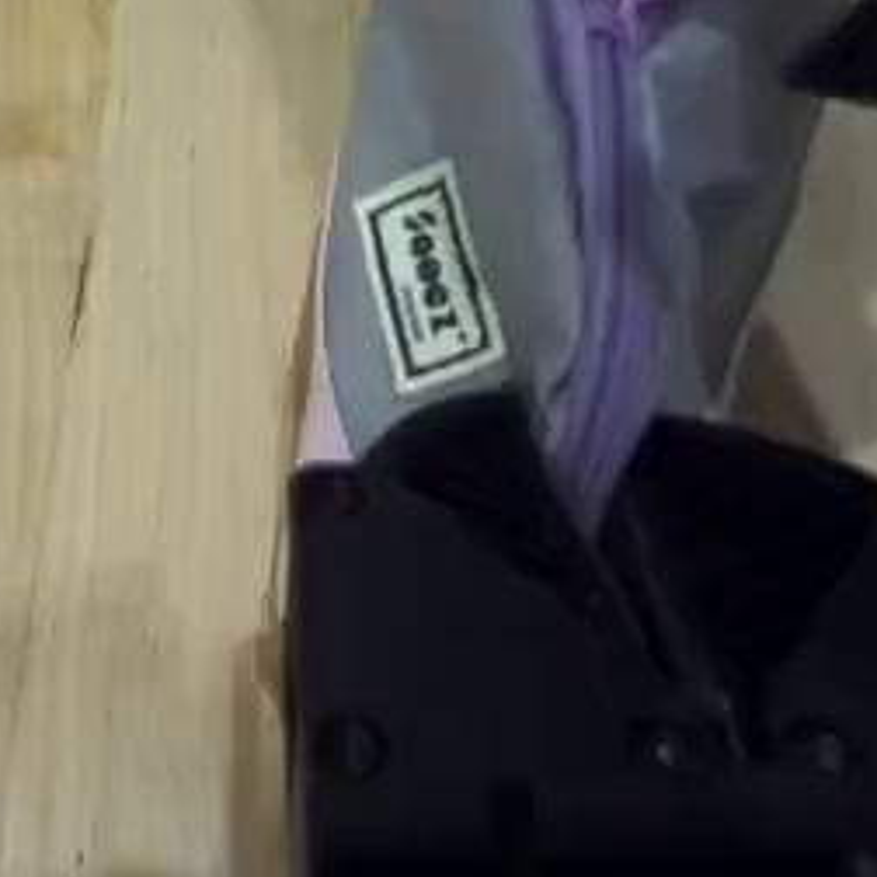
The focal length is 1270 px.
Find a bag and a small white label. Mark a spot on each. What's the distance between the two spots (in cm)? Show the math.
Bag: at (575, 147), depth ≈ 19.8 cm
Small white label: at (436, 311), depth ≈ 21.4 cm
Difference across the image ≈ 3.2 cm
Depth difference = 21.4 − 19.8 = 1.6 cm
Total distance = √(difference across the image² + depth difference²) = √(3.2² + 1.6²) = 3.6 cm
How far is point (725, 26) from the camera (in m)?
0.211
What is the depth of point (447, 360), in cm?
20.9
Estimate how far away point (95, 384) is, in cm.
27.5
